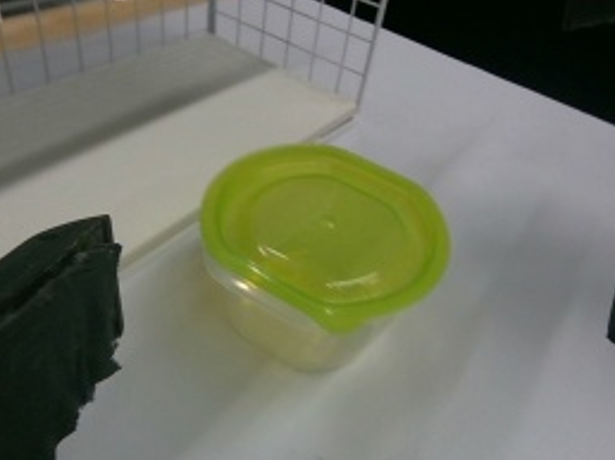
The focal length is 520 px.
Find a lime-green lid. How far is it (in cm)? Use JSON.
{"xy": [325, 230], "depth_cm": 23.5}
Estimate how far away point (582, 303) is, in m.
0.299
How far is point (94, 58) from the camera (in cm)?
38.1
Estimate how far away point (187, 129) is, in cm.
33.4
